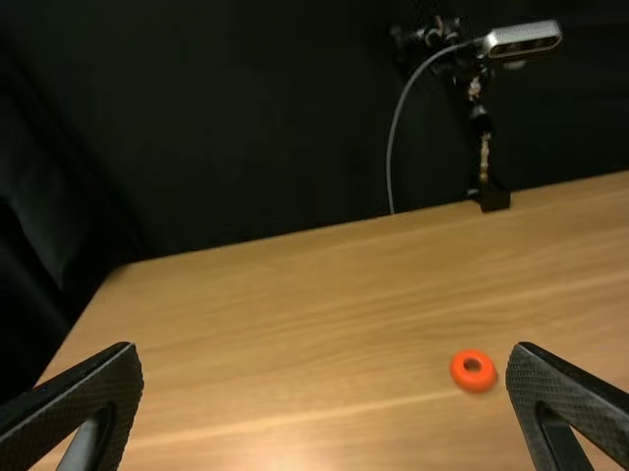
* **the point at x=154, y=350 depth from viewpoint:** 51cm.
* **more distant of the point at x=480, y=261 / the point at x=496, y=376:** The point at x=480, y=261.
* **direct distance the point at x=395, y=426–the point at x=154, y=350:** 32cm.
* **the point at x=395, y=426 range from camera:** 36cm.
* **depth reading for the point at x=512, y=104:** 69cm.
